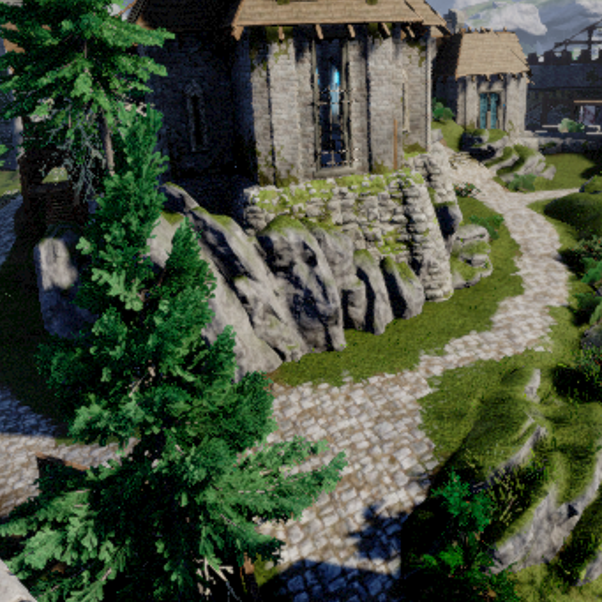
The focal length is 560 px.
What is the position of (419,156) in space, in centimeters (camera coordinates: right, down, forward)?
(543, -665, 2493)

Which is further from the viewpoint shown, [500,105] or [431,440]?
[500,105]

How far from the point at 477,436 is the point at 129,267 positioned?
10.5m

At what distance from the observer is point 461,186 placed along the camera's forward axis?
116ft

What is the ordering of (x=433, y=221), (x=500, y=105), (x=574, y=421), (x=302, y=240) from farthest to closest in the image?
(x=500, y=105) → (x=433, y=221) → (x=302, y=240) → (x=574, y=421)

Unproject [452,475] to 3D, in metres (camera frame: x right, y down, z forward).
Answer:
(3.34, 3.70, 13.07)

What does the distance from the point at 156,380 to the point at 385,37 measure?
15.2 meters

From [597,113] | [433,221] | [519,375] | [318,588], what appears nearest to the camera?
[318,588]

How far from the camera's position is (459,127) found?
4119 cm

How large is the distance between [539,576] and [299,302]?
9910mm

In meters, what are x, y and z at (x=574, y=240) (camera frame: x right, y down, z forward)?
(13.32, -2.97, 26.88)

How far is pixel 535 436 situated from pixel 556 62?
62.5 meters

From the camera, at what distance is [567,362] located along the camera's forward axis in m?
19.2

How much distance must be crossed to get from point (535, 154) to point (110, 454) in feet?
108

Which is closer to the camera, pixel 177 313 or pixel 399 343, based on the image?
pixel 177 313

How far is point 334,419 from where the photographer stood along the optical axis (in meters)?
17.0

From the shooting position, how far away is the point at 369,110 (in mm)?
20210

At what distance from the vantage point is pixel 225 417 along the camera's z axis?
1029cm

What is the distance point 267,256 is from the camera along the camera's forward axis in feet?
63.5

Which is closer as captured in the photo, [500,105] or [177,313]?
[177,313]

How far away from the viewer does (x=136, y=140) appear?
8685mm

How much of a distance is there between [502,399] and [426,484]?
11.8 ft

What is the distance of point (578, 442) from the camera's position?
48.0ft
